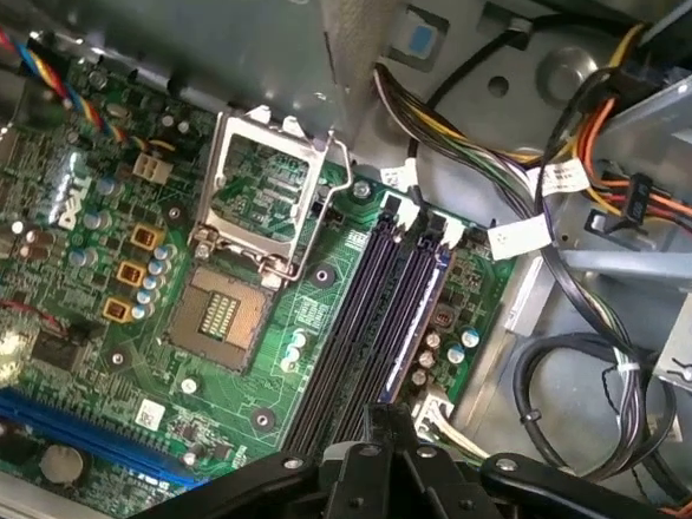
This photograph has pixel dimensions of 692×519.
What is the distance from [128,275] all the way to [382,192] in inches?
4.87

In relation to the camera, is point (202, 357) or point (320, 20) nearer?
point (320, 20)

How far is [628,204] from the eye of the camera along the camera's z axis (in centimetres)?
18.8

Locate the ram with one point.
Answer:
(416, 322)

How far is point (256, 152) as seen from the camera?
0.715ft

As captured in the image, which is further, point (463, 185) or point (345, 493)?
point (463, 185)

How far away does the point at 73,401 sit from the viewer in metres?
0.226

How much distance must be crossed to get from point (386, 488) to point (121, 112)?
8.00 inches

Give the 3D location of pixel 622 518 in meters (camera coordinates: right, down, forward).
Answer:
(0.051, 0.047, 0.082)

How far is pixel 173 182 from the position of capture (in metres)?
0.220

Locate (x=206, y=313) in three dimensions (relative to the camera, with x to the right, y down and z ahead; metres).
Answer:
(-0.066, 0.025, 0.220)

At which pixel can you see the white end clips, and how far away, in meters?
(449, 232), 0.198 meters

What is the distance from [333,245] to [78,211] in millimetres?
122

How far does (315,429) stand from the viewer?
21.5 cm

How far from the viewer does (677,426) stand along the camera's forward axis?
207 mm

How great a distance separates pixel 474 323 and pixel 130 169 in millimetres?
173

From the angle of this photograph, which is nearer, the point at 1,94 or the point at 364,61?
the point at 364,61

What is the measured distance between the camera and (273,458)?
106 millimetres

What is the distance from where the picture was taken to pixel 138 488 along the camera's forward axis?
22.5 centimetres
